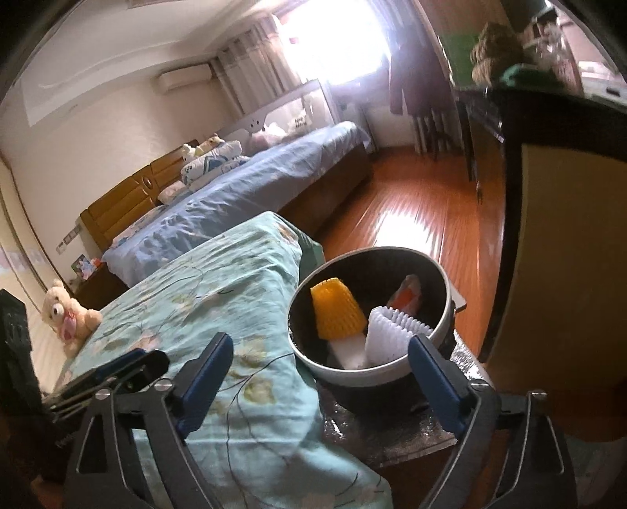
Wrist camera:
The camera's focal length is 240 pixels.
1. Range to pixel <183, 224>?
725 mm.
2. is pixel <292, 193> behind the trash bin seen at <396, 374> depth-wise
Yes.
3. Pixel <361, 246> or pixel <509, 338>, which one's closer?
Pixel <509, 338>.
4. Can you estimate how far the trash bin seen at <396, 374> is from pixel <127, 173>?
3074 mm.
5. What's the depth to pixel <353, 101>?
2034 mm.
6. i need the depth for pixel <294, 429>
149 mm.
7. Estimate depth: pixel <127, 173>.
1944 mm.
